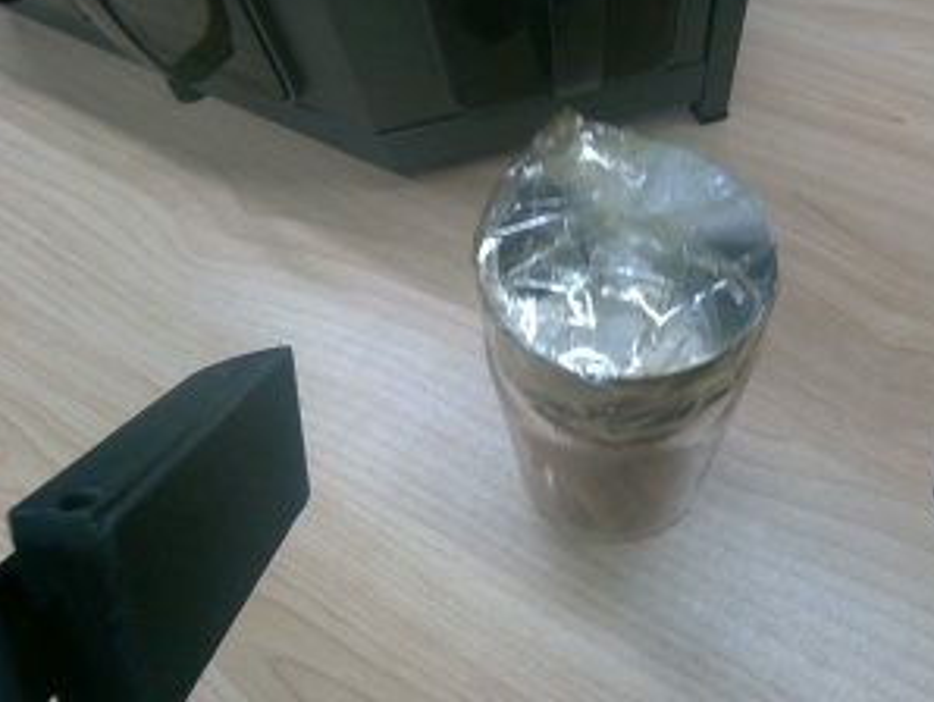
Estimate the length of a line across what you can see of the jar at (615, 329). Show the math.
True size ≈ 4.9 cm
Endpoints: (478, 275), (743, 381)
Size in the image = sqrt((743 - 478)^2 + (381 - 275)^2) = 285 px
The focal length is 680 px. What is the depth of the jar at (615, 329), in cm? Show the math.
Distance from the camera = focal length * true size / size in the image = 680 * 4.9 / 285 = 11.7 cm
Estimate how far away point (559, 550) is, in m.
0.19
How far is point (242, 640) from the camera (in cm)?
18.3
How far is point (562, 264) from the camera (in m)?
0.11
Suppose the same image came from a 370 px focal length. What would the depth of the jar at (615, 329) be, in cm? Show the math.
Distance from the camera = focal length * true size / size in the image = 370 * 4.9 / 285 = 6.4 cm
